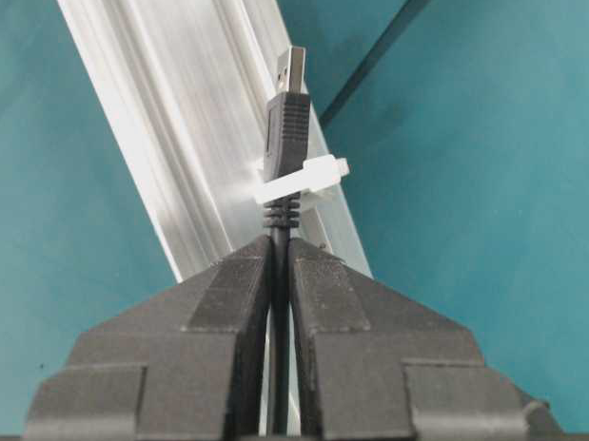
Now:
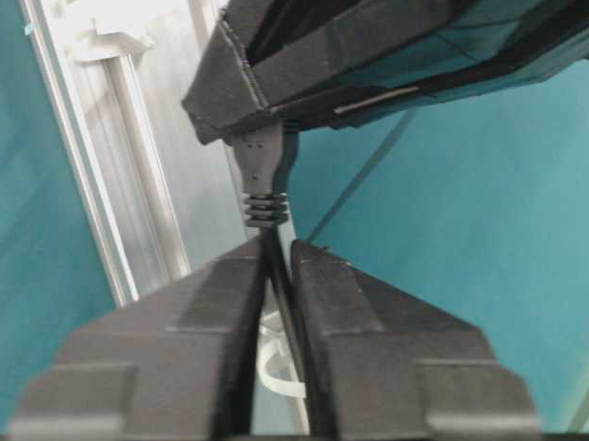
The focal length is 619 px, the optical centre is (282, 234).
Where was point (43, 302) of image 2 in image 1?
[47, 163]
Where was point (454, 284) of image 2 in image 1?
[546, 155]
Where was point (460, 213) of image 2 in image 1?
[546, 67]
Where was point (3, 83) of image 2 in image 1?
out of view
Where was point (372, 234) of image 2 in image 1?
[424, 93]
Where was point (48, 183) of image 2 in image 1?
[39, 43]
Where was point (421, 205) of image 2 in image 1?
[489, 58]
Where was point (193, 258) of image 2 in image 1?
[179, 103]
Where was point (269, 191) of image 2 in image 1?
moved
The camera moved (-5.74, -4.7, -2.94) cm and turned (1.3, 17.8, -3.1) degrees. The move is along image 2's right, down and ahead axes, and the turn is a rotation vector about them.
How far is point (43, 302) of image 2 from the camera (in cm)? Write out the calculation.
Match in image 1: (47, 163)
Lens distortion: small
Without the rotation = (47, 163) rotated by (-1.3, -17.8, 3.1) degrees = (-206, 144)
Parallax in x = -206 - 43 = -249 px
Pixels from centre = -206 - 282 = -488 px
Depth = (focal length · move right - pixels from centre · move ahead) / parallax = (619 · (-5.74) - (-488) · (-2.94)) / (-249) = (-3553.06 - 1434.72) / (-249) = -4987.78 / (-249) = 20.0 cm
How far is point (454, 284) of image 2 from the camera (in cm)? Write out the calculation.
Match in image 1: (546, 155)
Lens distortion: small
Without the rotation = (546, 155) rotated by (-1.3, -17.8, 3.1) degrees = (342, 183)
Parallax in x = 342 - 454 = -112 px
Pixels from centre = 342 - 282 = 60 px
Depth = (focal length · move right - pixels from centre · move ahead) / parallax = (619 · (-5.74) - 60 · (-2.94)) / (-112) = (-3553.06 - (-176.4)) / (-112) = -3376.66 / (-112) = 30.1 cm
